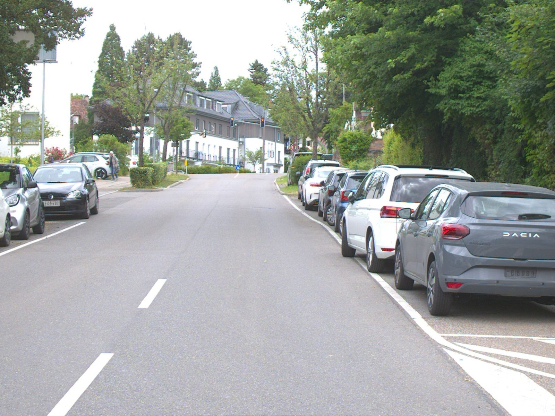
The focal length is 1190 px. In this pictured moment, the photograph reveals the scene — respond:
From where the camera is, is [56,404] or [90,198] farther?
[90,198]

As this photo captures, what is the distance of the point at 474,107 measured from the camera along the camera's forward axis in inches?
1076

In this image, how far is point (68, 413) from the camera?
788 centimetres

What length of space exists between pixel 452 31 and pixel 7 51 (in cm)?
1120

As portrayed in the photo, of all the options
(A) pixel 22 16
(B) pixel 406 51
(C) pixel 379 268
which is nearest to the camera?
(C) pixel 379 268

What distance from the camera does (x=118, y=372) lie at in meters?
9.42

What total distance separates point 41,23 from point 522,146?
10583 mm

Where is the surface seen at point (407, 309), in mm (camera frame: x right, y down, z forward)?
(1529, 1186, 14051)

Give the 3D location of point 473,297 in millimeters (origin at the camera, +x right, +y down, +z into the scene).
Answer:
(2242, 1019, 13623)

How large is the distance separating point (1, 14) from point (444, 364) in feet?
55.7

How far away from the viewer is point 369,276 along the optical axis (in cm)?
1774

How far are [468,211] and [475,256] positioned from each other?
2.17 ft

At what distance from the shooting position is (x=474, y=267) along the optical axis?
1293 cm

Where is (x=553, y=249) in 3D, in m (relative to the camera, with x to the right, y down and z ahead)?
(3.00, 0.45, 12.94)

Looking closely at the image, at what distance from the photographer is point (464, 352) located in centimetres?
1111

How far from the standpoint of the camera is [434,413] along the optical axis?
8.22 m

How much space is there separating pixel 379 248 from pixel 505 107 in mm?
9227

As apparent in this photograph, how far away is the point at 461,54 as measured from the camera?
29992mm

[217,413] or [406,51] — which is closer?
[217,413]

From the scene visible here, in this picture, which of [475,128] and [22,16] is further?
[475,128]

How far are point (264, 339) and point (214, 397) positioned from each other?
3.04 metres

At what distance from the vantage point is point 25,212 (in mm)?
23537

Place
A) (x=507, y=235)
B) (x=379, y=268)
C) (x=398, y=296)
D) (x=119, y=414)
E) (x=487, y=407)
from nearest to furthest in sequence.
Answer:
(x=119, y=414) < (x=487, y=407) < (x=507, y=235) < (x=398, y=296) < (x=379, y=268)
